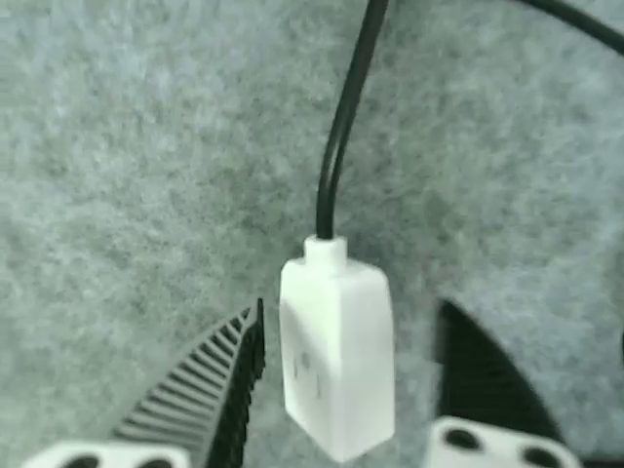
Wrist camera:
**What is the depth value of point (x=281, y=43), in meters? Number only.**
0.106

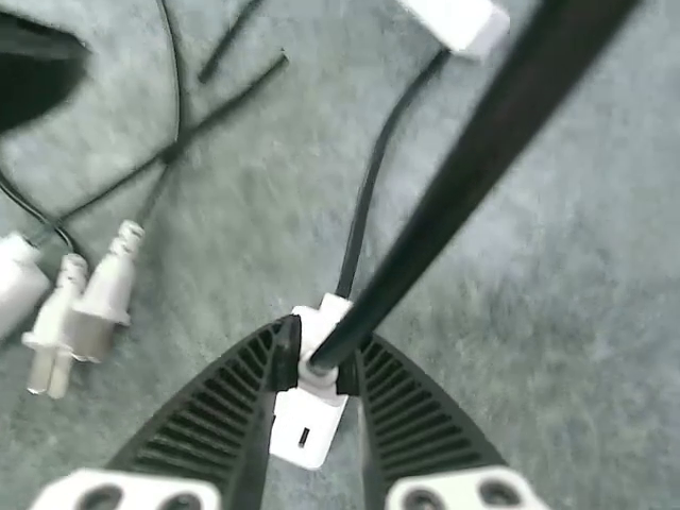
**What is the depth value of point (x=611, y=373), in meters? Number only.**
0.182

